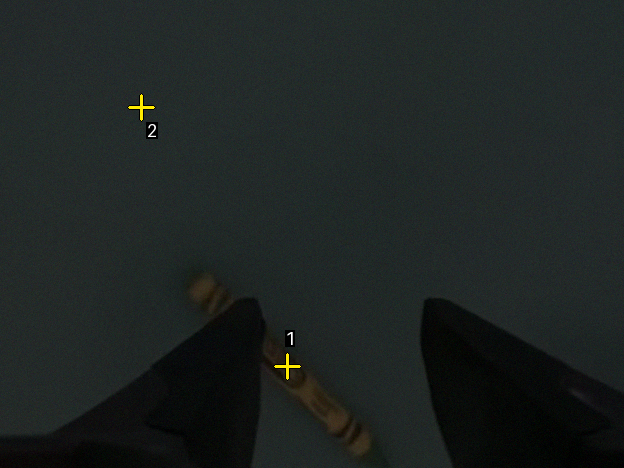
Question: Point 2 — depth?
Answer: From where the picture was taken, point 2 is about 18.6cm away.

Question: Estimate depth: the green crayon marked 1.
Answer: Along the camera's viewing axis, the green crayon marked 1 is 18.9cm out.

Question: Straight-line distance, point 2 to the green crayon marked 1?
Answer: The distance from point 2 to the green crayon marked 1 is 10.1cm.

